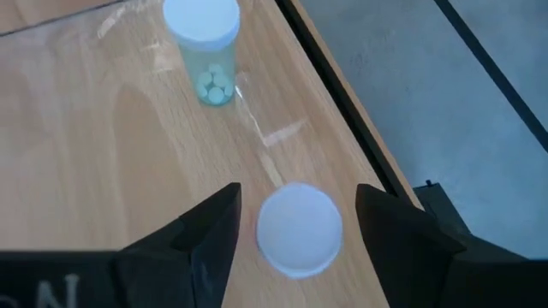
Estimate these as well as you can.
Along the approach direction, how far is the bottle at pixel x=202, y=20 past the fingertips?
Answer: 0.4 inches
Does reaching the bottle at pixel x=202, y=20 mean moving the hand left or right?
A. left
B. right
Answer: A.
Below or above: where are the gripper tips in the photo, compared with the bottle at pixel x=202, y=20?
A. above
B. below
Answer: B.
